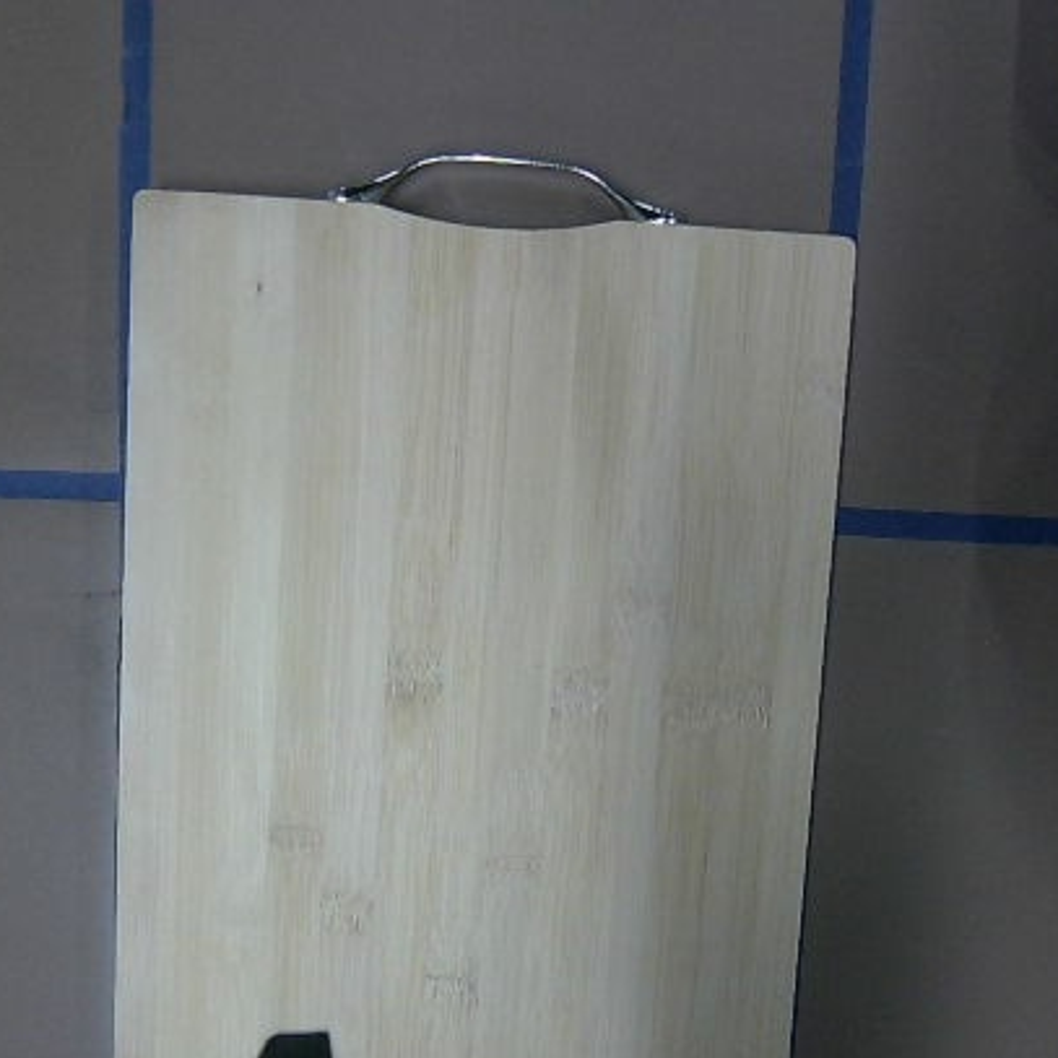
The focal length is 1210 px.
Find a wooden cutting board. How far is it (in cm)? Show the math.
Pixel: (487, 677)
Edges: (122, 657), (821, 676)
Span in pixels = √((821 - 122)² + (676 - 657)²) = 699 px
Real span ≈ 24.4 cm
Depth = focal length · real span / span in pixels = 1210 · 24.4 / 699 = 42.2 cm
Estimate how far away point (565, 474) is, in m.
0.413
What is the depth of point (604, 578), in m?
0.417
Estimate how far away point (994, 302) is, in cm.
41.7
